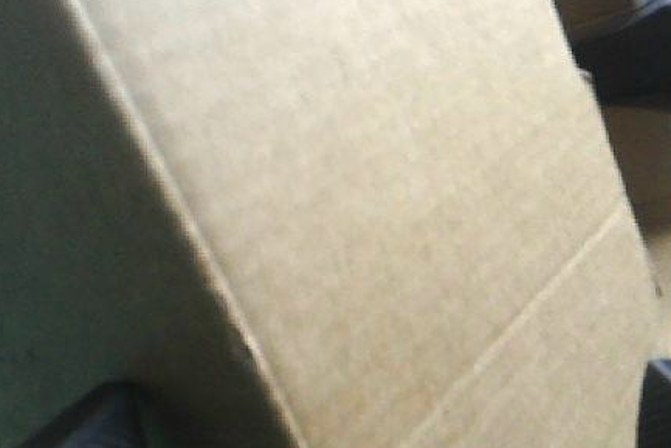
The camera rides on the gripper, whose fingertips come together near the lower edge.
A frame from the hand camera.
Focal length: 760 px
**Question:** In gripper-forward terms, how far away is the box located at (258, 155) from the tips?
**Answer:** Around 0.6 cm to go.

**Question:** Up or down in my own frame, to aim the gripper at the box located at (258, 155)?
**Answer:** You'd move up.

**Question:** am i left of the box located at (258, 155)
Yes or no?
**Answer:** no

